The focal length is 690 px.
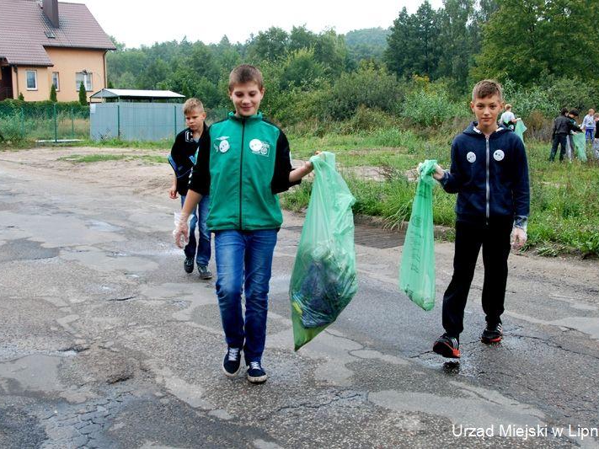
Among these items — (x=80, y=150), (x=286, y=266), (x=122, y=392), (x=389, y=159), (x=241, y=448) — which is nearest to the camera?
(x=241, y=448)

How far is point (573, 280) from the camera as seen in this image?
6984mm

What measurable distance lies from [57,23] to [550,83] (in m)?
36.8

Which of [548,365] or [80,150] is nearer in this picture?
[548,365]

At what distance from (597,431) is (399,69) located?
73219mm

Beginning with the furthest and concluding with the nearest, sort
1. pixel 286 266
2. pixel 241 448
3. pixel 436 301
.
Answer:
1. pixel 286 266
2. pixel 436 301
3. pixel 241 448

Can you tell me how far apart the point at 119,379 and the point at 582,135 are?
17238 millimetres

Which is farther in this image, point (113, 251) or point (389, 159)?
point (389, 159)

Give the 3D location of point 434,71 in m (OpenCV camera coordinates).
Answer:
(14.55, -16.56, 74.33)

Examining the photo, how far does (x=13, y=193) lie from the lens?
44.0 ft

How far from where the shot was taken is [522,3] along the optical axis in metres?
53.4

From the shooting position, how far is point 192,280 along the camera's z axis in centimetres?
682

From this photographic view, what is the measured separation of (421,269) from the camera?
15.0 feet

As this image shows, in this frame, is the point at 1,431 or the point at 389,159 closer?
the point at 1,431

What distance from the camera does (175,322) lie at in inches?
212

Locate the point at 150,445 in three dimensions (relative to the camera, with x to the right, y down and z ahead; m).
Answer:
(-0.73, 1.08, 3.34)

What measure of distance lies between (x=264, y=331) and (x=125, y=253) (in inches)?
167

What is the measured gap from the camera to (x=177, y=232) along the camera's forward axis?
4.49 metres

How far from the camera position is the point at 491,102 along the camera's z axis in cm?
449

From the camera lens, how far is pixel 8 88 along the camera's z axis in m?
50.2

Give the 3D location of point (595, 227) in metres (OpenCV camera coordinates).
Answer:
(3.52, 0.04, 8.23)

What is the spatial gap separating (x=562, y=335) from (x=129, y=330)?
325cm

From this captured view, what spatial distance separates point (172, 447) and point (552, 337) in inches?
122
